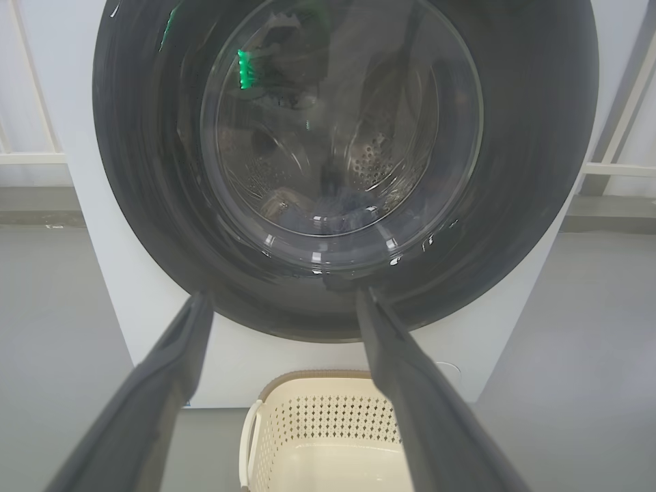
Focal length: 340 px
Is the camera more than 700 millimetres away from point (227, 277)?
no

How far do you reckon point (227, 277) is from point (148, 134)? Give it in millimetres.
roughly 180 millimetres

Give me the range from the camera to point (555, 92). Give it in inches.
roughly 13.0 inches

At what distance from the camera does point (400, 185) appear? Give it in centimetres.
roughly 40.3 centimetres

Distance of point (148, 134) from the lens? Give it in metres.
roughly 0.322 metres

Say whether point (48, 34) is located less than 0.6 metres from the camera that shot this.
yes

